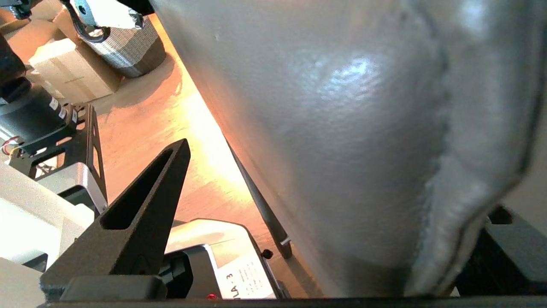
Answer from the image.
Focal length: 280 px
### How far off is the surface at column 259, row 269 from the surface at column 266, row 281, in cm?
3.7

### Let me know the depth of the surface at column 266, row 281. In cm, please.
61.2

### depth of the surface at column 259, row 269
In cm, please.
64.0

